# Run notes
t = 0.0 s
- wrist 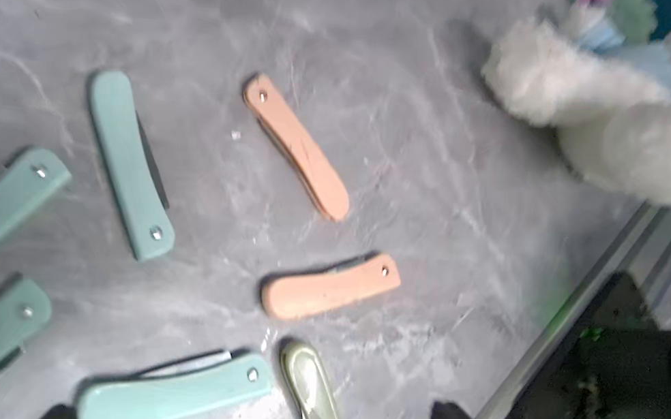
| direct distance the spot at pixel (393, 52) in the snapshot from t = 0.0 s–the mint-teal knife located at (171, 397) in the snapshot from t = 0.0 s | 28.3 centimetres. |
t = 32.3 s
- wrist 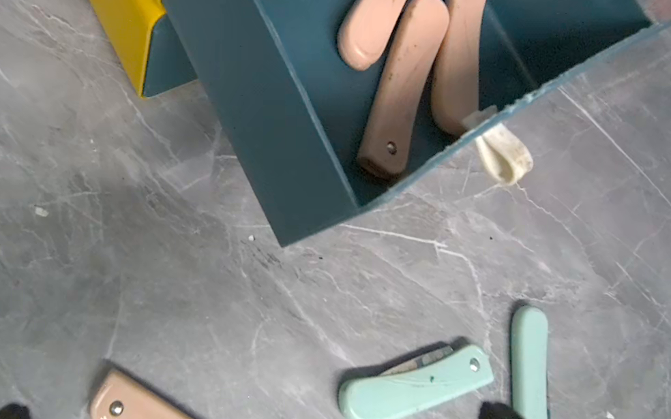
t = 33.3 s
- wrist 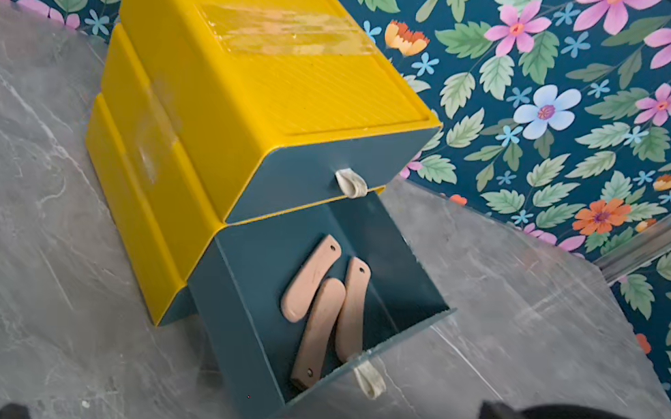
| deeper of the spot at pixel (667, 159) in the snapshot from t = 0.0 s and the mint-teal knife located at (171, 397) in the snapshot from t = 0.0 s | The spot at pixel (667, 159) in the snapshot from t = 0.0 s. |
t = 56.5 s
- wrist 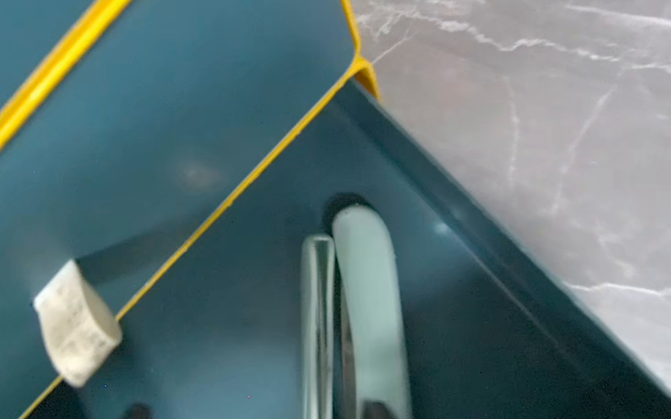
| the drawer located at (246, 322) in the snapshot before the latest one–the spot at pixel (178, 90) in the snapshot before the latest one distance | 15.4 centimetres. |
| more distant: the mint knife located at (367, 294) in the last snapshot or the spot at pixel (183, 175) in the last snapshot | The mint knife located at (367, 294) in the last snapshot. |
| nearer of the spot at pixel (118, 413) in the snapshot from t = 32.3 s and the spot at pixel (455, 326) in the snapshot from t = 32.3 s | The spot at pixel (118, 413) in the snapshot from t = 32.3 s. |
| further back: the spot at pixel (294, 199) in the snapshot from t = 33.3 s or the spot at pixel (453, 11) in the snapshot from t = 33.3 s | The spot at pixel (453, 11) in the snapshot from t = 33.3 s. |
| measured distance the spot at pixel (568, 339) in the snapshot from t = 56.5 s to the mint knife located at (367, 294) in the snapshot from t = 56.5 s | 6.9 centimetres. |
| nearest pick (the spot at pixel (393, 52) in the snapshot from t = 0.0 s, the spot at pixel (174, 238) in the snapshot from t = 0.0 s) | The spot at pixel (174, 238) in the snapshot from t = 0.0 s. |
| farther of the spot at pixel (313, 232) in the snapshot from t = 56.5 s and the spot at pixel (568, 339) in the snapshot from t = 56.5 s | The spot at pixel (313, 232) in the snapshot from t = 56.5 s. |
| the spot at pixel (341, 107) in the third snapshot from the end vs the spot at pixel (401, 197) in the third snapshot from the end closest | The spot at pixel (341, 107) in the third snapshot from the end. |
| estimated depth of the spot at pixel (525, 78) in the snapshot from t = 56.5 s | 20.2 centimetres. |
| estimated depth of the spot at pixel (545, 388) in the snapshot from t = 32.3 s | 30.9 centimetres. |
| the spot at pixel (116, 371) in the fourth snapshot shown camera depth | 21.3 centimetres. |
